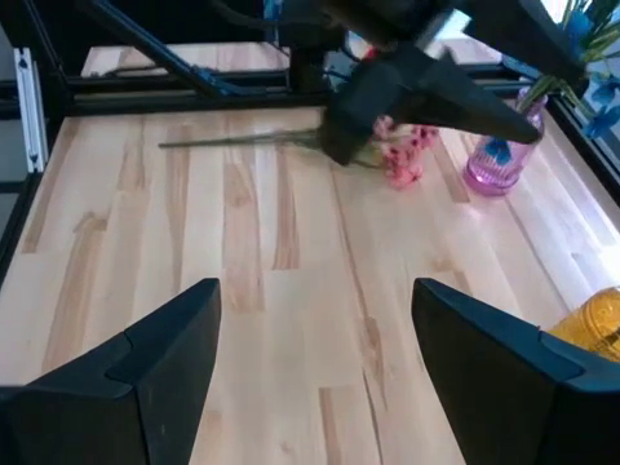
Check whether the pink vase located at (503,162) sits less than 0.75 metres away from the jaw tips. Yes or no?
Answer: Yes
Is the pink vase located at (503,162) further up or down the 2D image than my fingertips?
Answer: Up
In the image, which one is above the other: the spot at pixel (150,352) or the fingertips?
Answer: The fingertips
